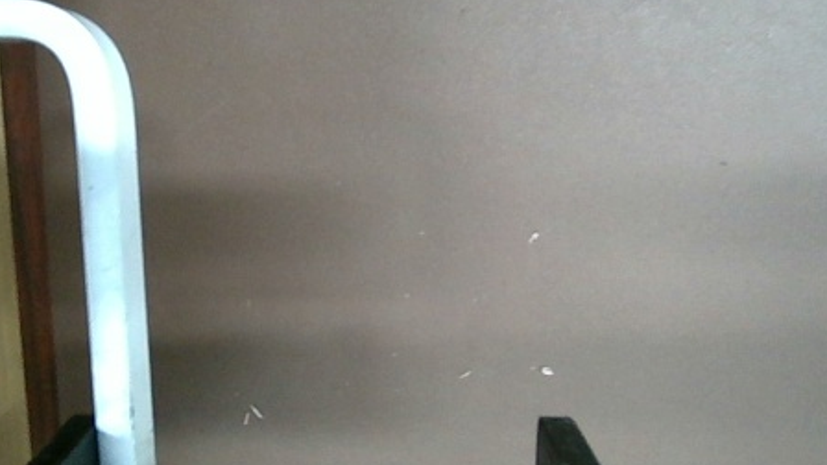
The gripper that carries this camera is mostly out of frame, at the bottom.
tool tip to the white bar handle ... 98 millimeters
